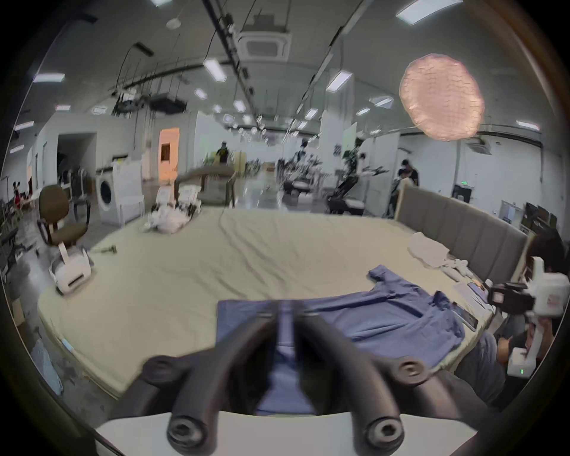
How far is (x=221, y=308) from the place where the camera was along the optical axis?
351 mm

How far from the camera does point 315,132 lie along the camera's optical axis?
23.836 ft

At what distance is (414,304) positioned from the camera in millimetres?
376

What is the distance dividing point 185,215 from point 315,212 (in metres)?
2.575

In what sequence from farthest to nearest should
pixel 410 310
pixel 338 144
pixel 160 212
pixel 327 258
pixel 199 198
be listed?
pixel 338 144
pixel 199 198
pixel 160 212
pixel 327 258
pixel 410 310

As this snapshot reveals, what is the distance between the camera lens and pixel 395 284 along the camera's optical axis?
1.563 feet

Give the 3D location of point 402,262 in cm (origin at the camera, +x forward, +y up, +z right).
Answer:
(64.0, -15.6, 53.3)

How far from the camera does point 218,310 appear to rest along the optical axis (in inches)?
13.56

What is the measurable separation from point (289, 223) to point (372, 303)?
0.634 meters

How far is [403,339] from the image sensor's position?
28.1 centimetres

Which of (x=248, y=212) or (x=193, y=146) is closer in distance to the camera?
(x=248, y=212)

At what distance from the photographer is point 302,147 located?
403.6 centimetres

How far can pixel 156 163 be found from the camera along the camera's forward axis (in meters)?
5.526

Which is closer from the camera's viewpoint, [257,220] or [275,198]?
[257,220]

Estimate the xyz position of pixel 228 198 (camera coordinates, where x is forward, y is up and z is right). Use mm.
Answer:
(1417, 266, -505)

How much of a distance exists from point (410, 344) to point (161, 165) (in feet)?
27.245

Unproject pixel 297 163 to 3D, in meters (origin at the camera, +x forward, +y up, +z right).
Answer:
(4.137, 1.686, 0.325)

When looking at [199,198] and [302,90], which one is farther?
[302,90]

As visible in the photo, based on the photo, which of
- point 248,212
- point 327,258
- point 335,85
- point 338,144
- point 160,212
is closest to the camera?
point 327,258

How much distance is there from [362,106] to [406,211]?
807.2 cm

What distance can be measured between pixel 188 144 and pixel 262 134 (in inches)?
138.25

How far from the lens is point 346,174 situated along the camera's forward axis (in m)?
2.867

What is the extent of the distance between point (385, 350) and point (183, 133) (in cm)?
811.3
